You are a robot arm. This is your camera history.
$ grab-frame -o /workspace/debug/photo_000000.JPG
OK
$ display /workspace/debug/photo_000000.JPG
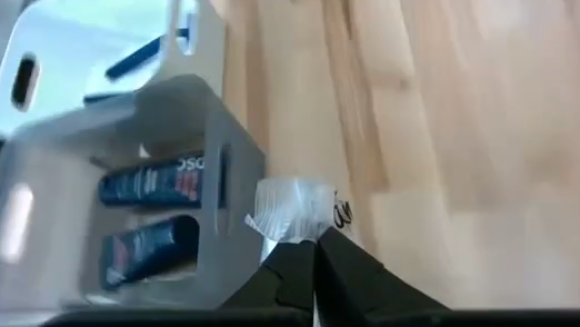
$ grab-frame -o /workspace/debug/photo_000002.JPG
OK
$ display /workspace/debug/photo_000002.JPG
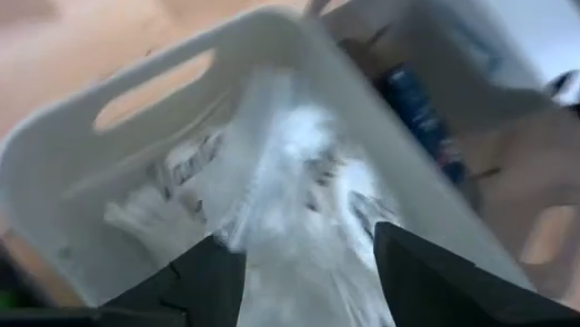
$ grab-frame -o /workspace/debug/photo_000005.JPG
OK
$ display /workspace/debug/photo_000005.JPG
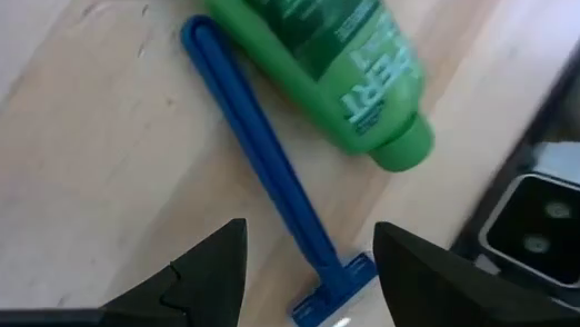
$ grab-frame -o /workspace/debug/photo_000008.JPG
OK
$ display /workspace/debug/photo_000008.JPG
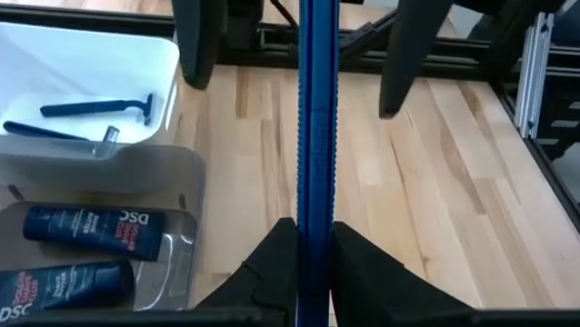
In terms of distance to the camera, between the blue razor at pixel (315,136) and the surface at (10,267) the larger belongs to the surface at (10,267).
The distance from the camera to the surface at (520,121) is 46.9 centimetres.
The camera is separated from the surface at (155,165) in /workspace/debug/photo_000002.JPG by 16.0 centimetres.
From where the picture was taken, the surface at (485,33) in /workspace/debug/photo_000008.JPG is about 53.9 centimetres away.
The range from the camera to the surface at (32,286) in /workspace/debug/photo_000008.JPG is 25.9 centimetres.
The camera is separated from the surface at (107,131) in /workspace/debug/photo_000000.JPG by 28.1 centimetres.
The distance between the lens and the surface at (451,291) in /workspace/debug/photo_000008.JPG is 32.3 centimetres.
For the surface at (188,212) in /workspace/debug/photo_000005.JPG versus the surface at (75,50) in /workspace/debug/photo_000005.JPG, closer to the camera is the surface at (75,50) in /workspace/debug/photo_000005.JPG.
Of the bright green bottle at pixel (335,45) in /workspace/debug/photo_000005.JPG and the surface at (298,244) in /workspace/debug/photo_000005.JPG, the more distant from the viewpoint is the surface at (298,244) in /workspace/debug/photo_000005.JPG.
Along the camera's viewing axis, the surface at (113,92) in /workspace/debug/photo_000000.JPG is 36.0 centimetres out.
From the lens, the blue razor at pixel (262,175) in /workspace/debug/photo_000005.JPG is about 10.9 centimetres away.
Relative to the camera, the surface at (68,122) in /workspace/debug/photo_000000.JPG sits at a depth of 27.0 centimetres.
